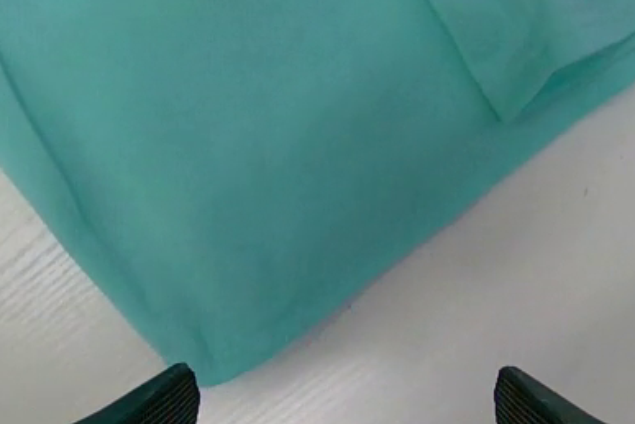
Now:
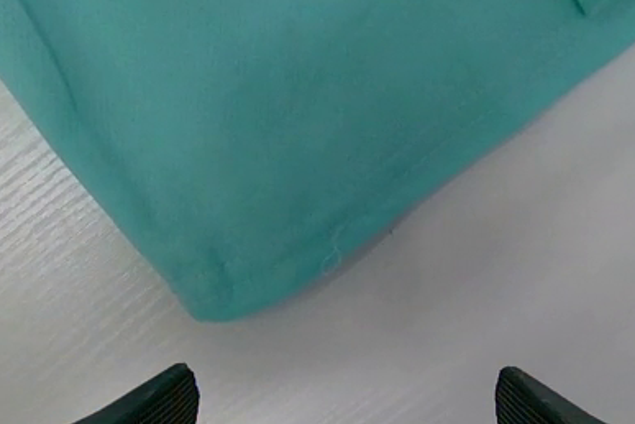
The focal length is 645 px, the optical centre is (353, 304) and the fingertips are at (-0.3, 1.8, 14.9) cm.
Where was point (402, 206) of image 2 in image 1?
[357, 286]
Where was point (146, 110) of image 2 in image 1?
[141, 217]
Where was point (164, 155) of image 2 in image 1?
[157, 252]
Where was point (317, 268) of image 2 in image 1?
[285, 341]
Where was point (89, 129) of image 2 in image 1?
[95, 233]
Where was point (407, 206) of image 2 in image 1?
[361, 286]
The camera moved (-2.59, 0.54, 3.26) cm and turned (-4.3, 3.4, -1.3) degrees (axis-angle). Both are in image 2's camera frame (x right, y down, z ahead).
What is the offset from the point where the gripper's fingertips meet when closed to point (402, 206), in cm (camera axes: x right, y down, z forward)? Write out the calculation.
Match in image 1: (357, 286)
Lens distortion: small
Corrected for the turn = (357, 286) rotated by (4.3, -3.4, 1.3) degrees = (320, 237)
Parallax in x = 320 − 402 = -82 px
Pixels from centre = 320 − 353 = -33 px
Depth = (focal length × move right − pixels from centre × move ahead) ÷ parallax = (645 × (-2.59) − (-33) × 3.26) ÷ (-82) = (-1670.55 − (-107.58)) ÷ (-82) = -1562.97 ÷ (-82) = 19.1 cm
Right of the camera = (x − centre x) × depth ÷ focal length = (402 − 353) × 19.1 ÷ 645 = 1.5 cm
Down from the camera = (y − centre y) × depth ÷ focal length = (206 − 304) × 19.1 ÷ 645 = -2.9 cm
From the fingertips = (right, down, depth) − fingertips = (1.5, -2.9, 19.1) − (-0.3, 1.8, 14.9) = (1.8, -4.7, 4.2) cm
Would the fingertips close on that exact spot? no
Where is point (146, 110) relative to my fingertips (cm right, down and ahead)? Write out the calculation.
Match in image 1: (141, 217)
Lens distortion: small
Corrected for the turn = (141, 217) rotated by (4.3, -3.4, 1.3) degrees = (97, 159)
Parallax in x = 97 − 146 = -49 px
Pixels from centre = 97 − 353 = -256 px
Depth = (focal length × move right − pixels from centre × move ahead) ÷ parallax = (645 × (-2.59) − (-256) × 3.26) ÷ (-49) = (-1670.55 − (-834.56)) ÷ (-49) = -835.99 ÷ (-49) = 17.1 cm
Right of the camera = (x − centre x) × depth ÷ focal length = (146 − 353) × 17.1 ÷ 645 = -5.5 cm
Down from the camera = (y − centre y) × depth ÷ focal length = (110 − 304) × 17.1 ÷ 645 = -5.1 cm
From the fingertips = (right, down, depth) − fingertips = (-5.5, -5.1, 17.1) − (-0.3, 1.8, 14.9) = (-5.2, -6.9, 2.2) cm
Would the fingertips close on that exact spot? no
